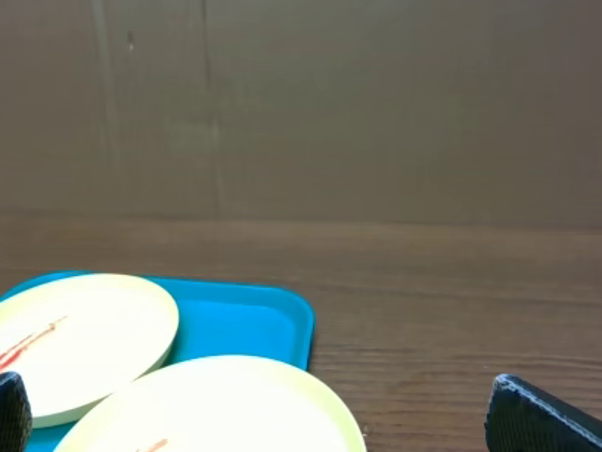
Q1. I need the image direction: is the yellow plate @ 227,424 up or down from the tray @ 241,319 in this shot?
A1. down

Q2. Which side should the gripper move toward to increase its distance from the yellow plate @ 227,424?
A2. right

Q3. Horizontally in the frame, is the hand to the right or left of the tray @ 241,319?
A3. right

